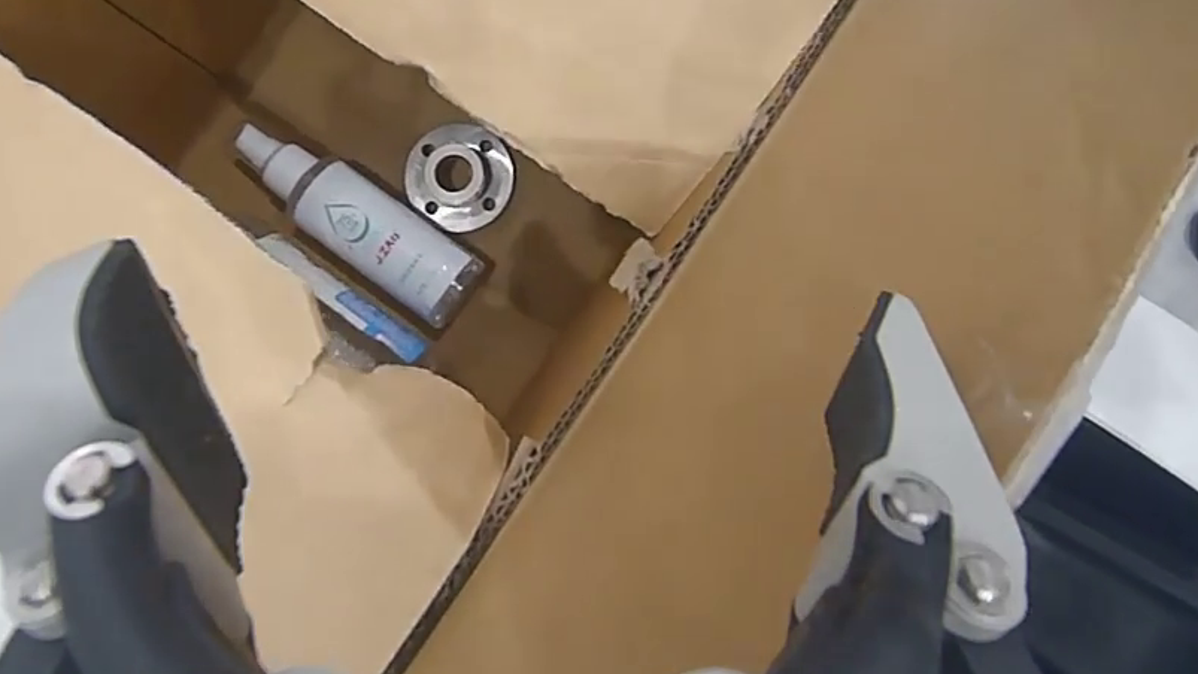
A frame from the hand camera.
Question: Longest side of the spray bottle — how long?
Answer: about 13.4 cm

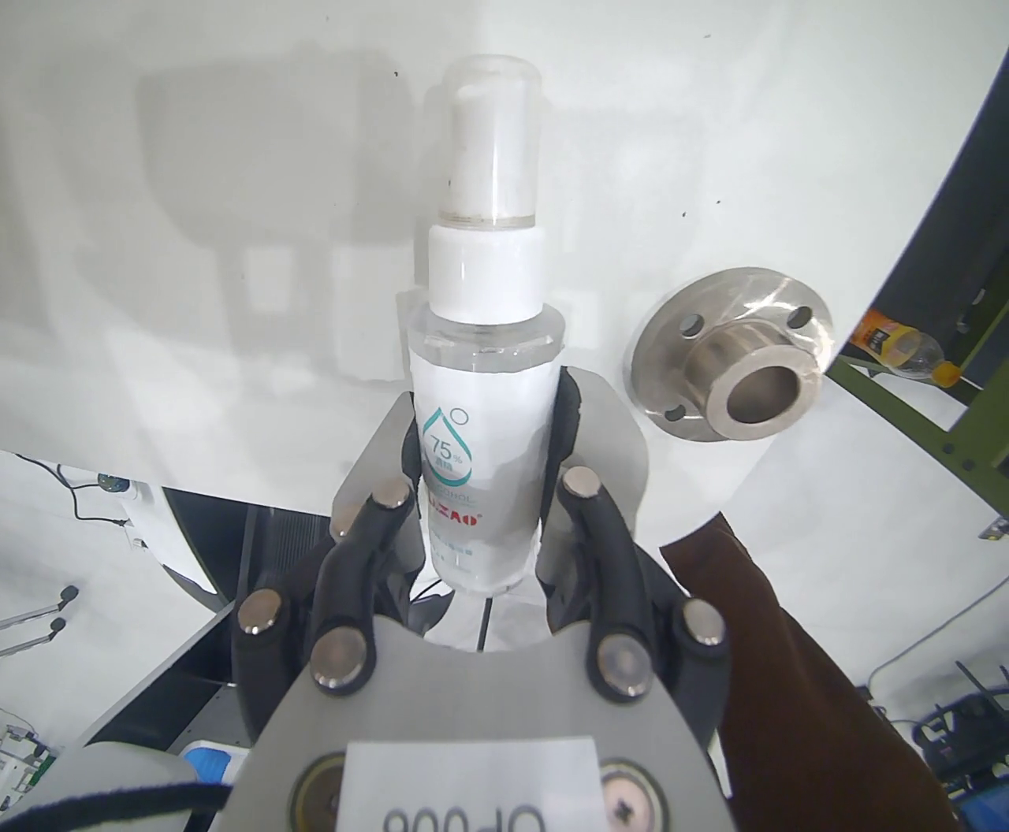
Question: Longest side of the small spray bottle — how long?
Answer: about 14.4 cm

